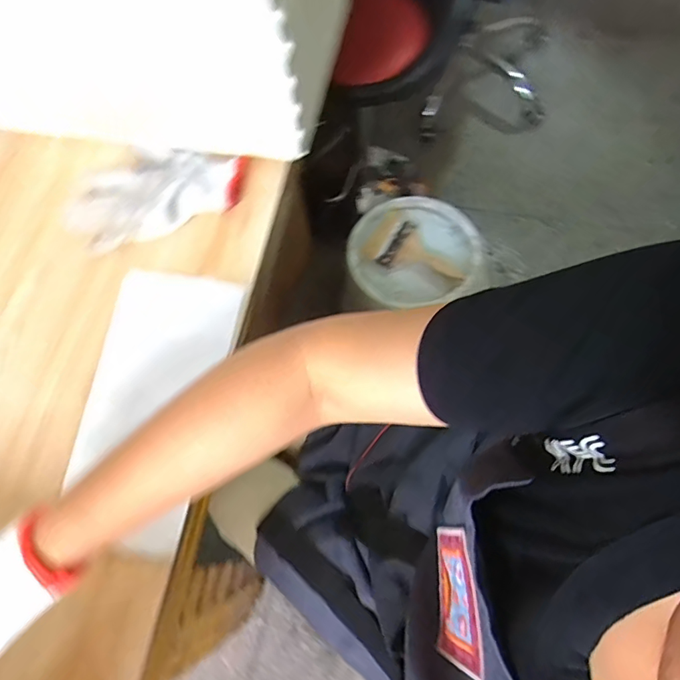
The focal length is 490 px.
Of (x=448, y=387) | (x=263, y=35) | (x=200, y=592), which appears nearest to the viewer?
(x=448, y=387)

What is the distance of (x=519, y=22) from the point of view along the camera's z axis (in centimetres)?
159.3

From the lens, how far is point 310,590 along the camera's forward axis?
0.541 meters

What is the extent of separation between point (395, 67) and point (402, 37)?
0.089 metres

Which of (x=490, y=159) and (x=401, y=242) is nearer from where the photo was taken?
(x=401, y=242)

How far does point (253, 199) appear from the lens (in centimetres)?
54.9

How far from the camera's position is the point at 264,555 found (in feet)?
1.860

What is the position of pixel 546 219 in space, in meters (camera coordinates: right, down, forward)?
(0.610, -0.356, 1.443)

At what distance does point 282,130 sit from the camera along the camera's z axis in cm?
52.9

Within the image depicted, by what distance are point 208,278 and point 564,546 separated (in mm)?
416

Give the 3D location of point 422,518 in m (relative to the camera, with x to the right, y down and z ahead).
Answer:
(0.081, 0.174, 0.477)

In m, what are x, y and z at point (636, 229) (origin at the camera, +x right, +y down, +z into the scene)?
(0.871, -0.323, 1.431)

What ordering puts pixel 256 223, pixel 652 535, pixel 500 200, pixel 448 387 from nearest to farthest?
1. pixel 652 535
2. pixel 448 387
3. pixel 256 223
4. pixel 500 200

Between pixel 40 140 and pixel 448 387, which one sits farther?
pixel 40 140

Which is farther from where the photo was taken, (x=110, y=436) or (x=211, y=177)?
(x=211, y=177)

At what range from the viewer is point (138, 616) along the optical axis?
0.409 meters

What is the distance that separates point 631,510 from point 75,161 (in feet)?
2.042

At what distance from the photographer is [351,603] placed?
0.521m

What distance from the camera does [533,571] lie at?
0.770 ft

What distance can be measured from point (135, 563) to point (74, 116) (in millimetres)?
498

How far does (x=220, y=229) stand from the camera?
540 millimetres

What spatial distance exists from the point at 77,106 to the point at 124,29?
0.122 metres

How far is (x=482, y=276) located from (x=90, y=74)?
674 millimetres
